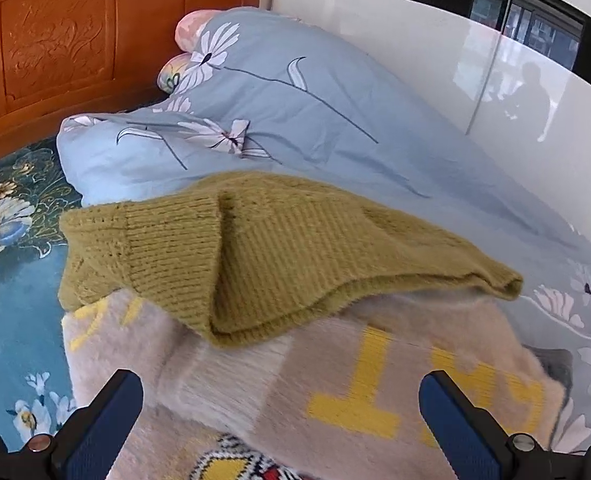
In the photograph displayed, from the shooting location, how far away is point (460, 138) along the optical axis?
695 millimetres

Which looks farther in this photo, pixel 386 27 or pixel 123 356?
pixel 386 27

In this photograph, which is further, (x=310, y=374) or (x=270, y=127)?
(x=270, y=127)

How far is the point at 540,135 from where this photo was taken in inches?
37.24

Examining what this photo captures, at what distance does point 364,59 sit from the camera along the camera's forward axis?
68.3cm

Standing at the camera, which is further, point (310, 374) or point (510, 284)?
point (510, 284)

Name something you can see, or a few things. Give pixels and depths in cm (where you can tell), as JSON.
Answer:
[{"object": "glossy white wardrobe", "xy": [548, 82]}, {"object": "grey-blue floral duvet", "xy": [334, 125], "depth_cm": 65.7}]

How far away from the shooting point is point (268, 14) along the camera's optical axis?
0.753 metres

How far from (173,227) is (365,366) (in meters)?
0.149

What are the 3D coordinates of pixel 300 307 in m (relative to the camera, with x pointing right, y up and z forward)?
(0.003, -0.038, 0.183)

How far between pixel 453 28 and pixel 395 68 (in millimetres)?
315

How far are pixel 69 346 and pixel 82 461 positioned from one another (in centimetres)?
24.9

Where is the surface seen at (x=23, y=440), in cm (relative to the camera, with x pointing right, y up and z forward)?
(-27.7, -19.4, 19.8)

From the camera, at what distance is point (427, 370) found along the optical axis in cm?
16.6

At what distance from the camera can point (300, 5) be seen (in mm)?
1277

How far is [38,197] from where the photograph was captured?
1.651 ft

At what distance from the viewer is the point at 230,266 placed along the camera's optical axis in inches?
7.82

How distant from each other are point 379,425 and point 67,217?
276mm
